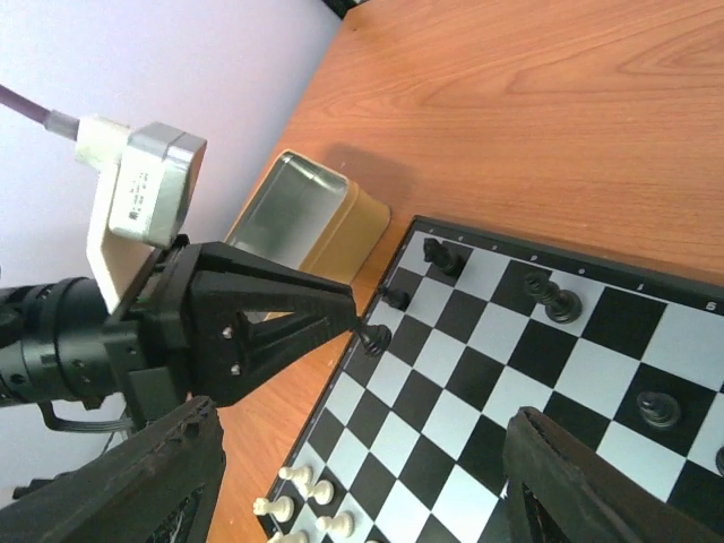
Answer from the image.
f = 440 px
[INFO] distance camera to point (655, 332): 8.4 inches
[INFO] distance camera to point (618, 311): 9.0 inches
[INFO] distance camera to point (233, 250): 9.0 inches
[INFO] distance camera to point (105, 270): 6.8 inches
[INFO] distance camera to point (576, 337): 9.4 inches
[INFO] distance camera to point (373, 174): 18.7 inches
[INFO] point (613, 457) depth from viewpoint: 8.0 inches
